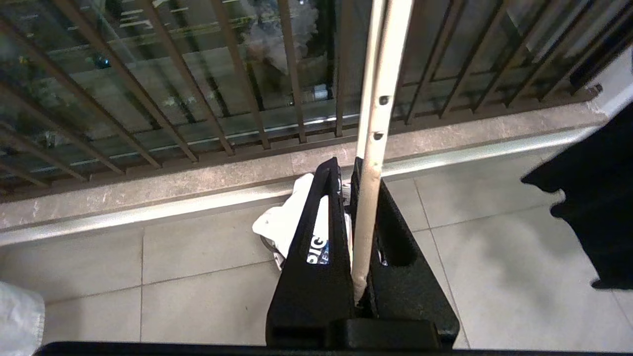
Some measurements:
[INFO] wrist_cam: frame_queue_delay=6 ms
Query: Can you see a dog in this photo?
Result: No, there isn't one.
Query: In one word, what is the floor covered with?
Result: Tiles
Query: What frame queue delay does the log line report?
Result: The log line reports a frame queue delay of 6 ms.
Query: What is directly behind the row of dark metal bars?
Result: A glass window pane is behind the dark metal bars.
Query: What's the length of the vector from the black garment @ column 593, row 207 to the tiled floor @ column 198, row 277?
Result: ~1.285m.
